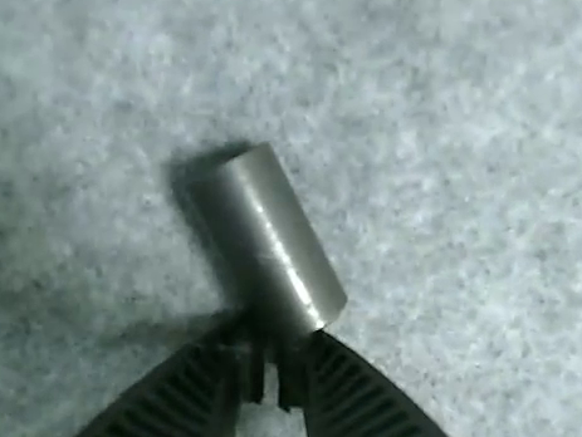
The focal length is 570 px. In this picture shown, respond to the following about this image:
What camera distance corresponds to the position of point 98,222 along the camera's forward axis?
11.4 cm

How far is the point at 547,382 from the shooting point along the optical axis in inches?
4.62

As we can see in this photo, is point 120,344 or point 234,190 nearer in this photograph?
point 234,190

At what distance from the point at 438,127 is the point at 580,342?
0.177ft

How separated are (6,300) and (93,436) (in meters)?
0.047

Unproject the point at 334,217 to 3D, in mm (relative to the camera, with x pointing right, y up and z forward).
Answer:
(9, 0, 112)

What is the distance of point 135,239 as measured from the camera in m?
0.115

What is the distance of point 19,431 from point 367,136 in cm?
9.9

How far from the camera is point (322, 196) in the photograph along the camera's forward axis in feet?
0.364

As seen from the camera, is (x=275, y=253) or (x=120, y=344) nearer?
(x=275, y=253)

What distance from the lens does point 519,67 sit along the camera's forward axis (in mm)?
104

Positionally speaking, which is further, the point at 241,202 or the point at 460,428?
the point at 460,428

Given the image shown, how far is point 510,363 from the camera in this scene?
11.7 cm

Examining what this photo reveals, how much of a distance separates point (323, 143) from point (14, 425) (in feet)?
0.299

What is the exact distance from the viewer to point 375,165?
4.29 inches

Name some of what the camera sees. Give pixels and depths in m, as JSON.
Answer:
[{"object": "sleeve", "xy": [274, 241], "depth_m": 0.097}]

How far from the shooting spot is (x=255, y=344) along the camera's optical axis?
0.359 feet

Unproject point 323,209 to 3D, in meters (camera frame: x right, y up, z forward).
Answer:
(0.006, 0.002, 0.111)
